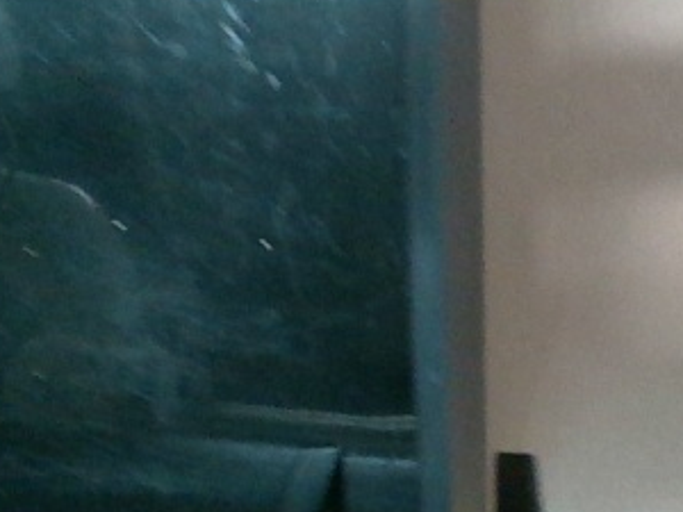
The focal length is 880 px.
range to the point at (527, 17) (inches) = 7
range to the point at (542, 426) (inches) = 9
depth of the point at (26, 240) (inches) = 9
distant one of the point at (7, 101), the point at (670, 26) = point at (7, 101)
